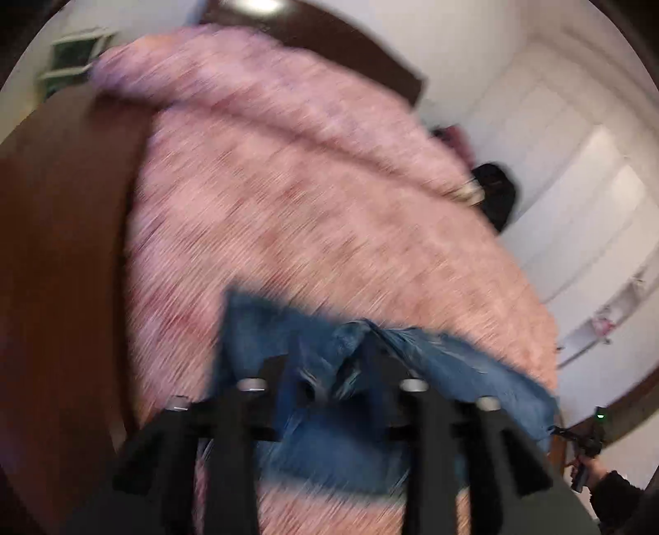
Q: What margin of depth does the point at (351, 157) have over the point at (127, 276)? In centimetres, please.
A: The point at (351, 157) is 47.1 cm farther back.
Q: Which of the point at (501, 265) and the point at (180, 235) is at the greater distance from the camera?
A: Probably the point at (501, 265).
Q: Please tell me whether the point at (141, 366) or the point at (356, 80) is farther from the camera.
A: The point at (356, 80) is deeper.
